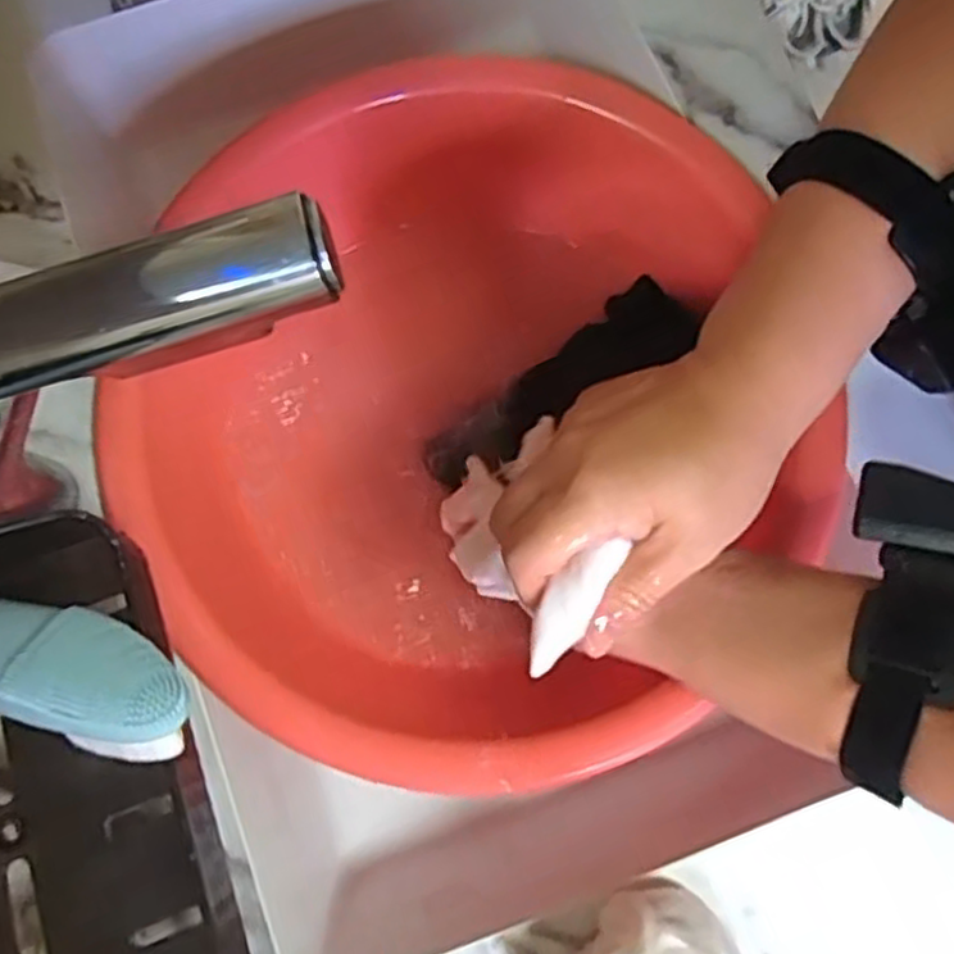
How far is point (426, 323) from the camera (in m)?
0.416
